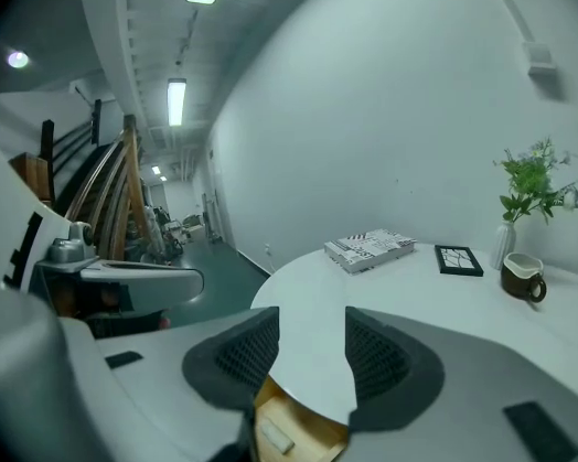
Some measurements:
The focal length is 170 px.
Point (x=312, y=232) sits 39.4 in from the camera.
The white table at (x=423, y=301) sits 9.8 in from the camera.
The range from the camera to the book at (x=368, y=248) is 17.4 in.
The estimated depth of point (x=387, y=255) from the camera is 16.0 in.
Between point (x=237, y=165) and point (x=289, y=351), the one that lies farther from the camera is point (x=237, y=165).
Seen from the camera, point (x=267, y=141) lies at a depth of 46.0 in.
